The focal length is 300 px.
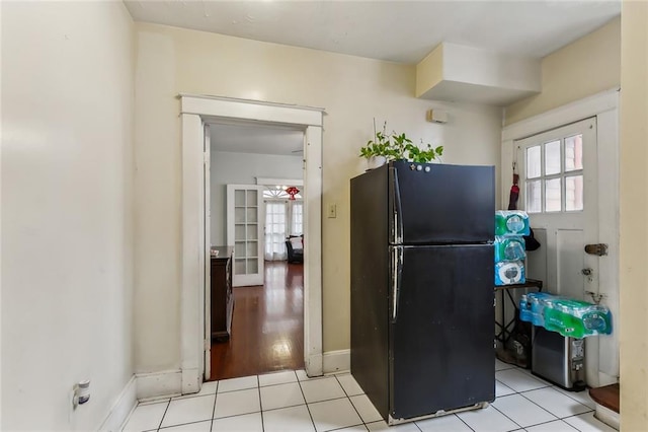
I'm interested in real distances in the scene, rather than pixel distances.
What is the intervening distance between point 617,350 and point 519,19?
7.80 feet

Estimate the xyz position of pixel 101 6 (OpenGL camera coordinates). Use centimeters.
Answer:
(-117, 110, -159)

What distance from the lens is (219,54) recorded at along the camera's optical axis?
2252mm

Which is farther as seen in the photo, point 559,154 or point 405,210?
point 559,154

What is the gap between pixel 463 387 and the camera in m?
1.92

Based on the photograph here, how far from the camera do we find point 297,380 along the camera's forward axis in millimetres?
2346

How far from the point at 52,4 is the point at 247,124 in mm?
1302

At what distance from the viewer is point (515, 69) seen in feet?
8.41

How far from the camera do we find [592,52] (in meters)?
2.24

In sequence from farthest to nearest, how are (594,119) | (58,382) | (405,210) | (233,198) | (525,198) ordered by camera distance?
(233,198)
(525,198)
(594,119)
(405,210)
(58,382)

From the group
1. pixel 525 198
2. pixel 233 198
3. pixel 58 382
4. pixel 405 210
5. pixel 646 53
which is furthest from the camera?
pixel 233 198

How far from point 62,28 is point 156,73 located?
0.93 metres

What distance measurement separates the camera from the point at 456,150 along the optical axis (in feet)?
9.25

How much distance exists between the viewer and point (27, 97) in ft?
3.47

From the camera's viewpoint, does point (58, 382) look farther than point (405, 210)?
No

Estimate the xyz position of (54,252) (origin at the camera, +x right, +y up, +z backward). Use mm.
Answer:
(-1066, -142, -1194)

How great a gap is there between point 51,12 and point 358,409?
101 inches

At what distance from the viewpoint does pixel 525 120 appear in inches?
107

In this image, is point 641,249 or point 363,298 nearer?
point 641,249

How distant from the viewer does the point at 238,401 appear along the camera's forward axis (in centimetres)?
208

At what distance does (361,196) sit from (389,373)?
1.18m

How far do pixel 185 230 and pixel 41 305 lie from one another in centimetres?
108

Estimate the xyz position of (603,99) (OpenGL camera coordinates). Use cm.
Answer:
(198, 82, -214)
